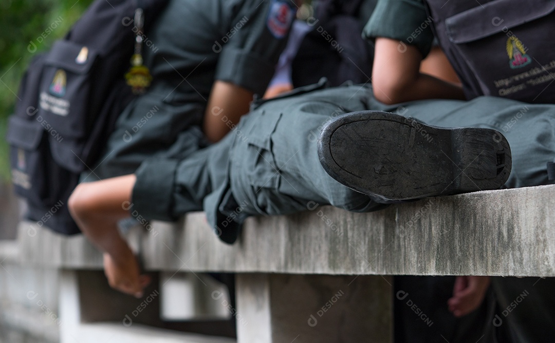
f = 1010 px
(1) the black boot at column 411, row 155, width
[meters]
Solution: About 0.114 meters.
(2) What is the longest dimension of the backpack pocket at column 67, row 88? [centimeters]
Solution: Estimated 20.8 centimeters.
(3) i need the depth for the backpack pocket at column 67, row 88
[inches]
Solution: About 86.7 inches from the camera.
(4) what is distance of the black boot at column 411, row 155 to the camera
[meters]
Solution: Close to 1.450 meters.
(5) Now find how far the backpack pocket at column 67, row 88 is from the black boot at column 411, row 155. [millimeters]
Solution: Around 1004 millimeters.
